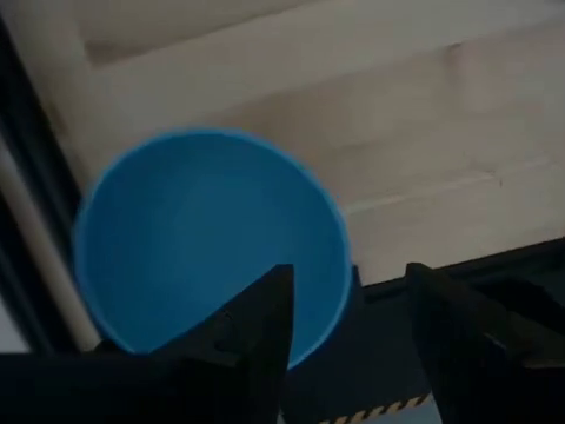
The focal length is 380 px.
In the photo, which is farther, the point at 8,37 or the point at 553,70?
the point at 8,37

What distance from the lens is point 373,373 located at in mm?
302

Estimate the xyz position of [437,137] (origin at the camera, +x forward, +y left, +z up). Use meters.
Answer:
(0.251, -0.106, 0.051)

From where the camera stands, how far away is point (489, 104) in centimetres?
24.2

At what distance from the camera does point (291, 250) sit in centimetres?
24.5

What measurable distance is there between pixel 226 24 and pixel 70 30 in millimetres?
100

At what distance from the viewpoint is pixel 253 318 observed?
71 millimetres

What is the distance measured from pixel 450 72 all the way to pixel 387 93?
0.042m

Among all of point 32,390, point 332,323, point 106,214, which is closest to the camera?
point 32,390

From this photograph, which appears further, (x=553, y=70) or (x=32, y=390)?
(x=553, y=70)

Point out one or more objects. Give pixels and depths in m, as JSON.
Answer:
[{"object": "blue bowl", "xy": [210, 236], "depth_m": 0.257}]

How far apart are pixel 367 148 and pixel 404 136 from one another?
2.6cm

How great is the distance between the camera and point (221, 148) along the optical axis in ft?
0.735

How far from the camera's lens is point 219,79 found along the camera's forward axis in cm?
25.5

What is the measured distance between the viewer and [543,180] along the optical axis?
252 millimetres

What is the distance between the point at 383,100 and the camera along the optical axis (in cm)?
24.8

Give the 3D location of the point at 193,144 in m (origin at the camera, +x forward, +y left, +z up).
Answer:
(0.218, 0.049, 0.038)

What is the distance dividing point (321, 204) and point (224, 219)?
2.99 inches
